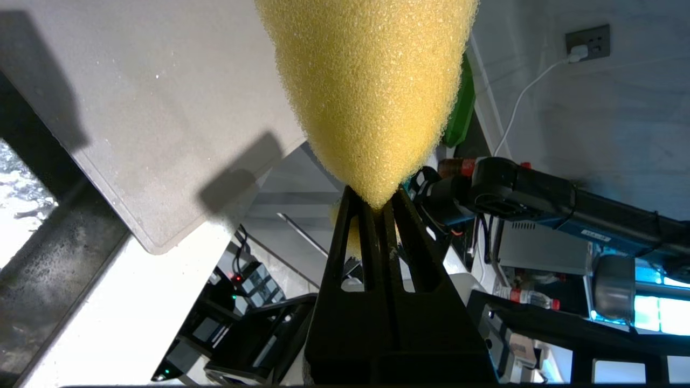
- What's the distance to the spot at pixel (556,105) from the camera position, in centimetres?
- 104.2cm from the camera.
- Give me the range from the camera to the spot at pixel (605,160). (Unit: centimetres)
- Close to 114.1cm.
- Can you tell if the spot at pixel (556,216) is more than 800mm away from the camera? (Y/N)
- N
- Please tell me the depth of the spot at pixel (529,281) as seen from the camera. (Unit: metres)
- It's 1.288m away.
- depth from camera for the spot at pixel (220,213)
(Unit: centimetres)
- Around 41.6cm.
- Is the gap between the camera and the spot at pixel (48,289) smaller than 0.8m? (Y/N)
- Y
